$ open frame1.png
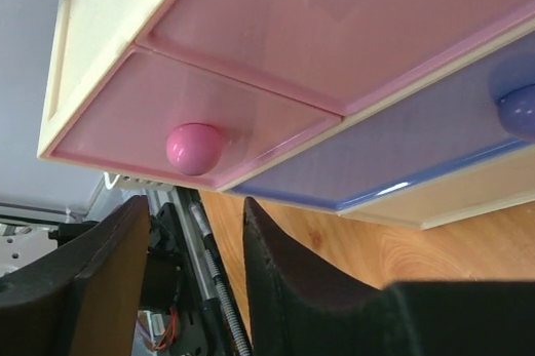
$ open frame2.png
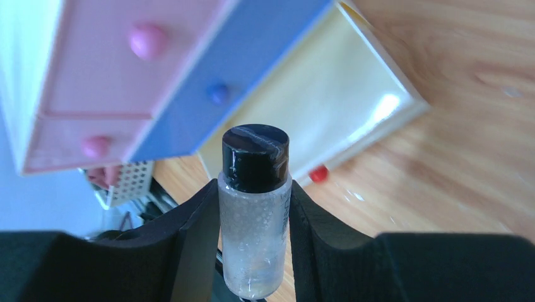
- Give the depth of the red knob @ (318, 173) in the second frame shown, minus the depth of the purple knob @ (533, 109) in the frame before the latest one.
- 131 millimetres
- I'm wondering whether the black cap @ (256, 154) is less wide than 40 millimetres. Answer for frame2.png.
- Yes
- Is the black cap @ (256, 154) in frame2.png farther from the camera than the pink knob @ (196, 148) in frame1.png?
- No
